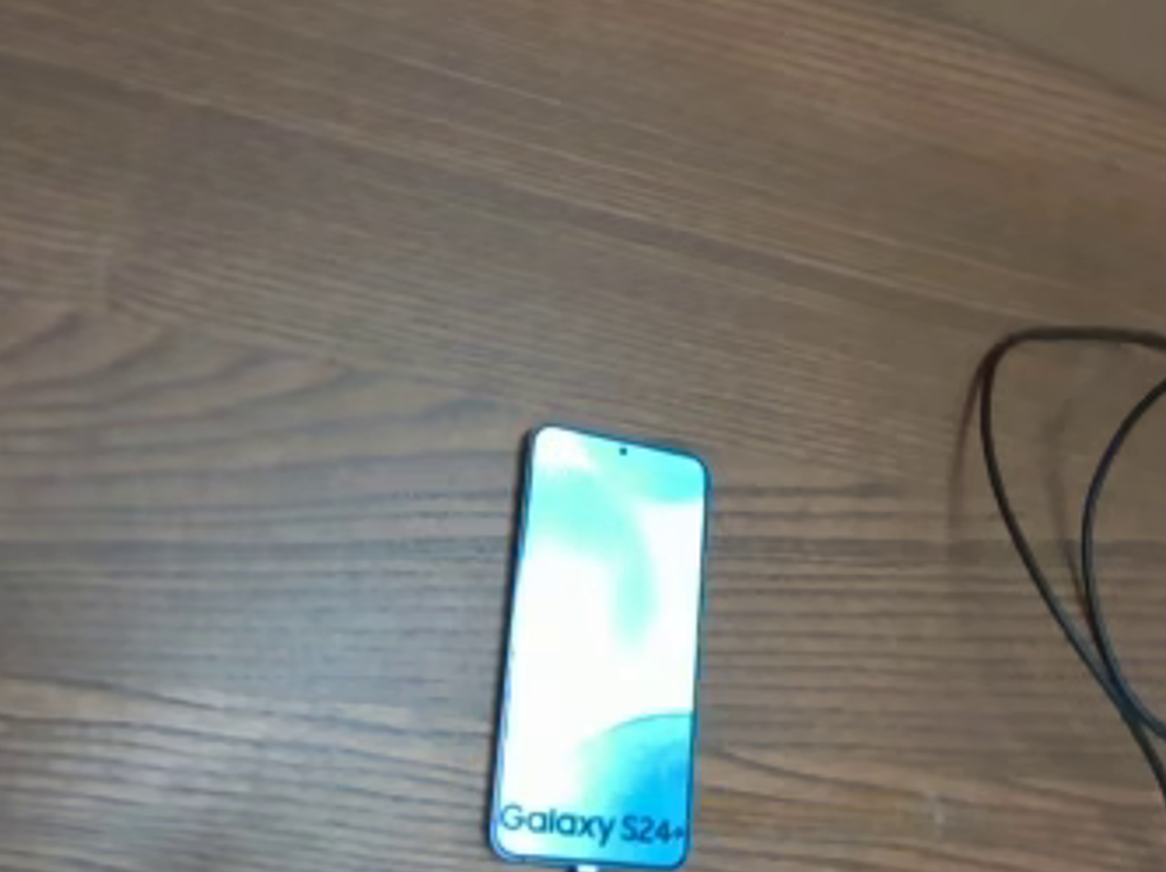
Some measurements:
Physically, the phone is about 16cm in length.
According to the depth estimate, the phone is 43cm from the camera.
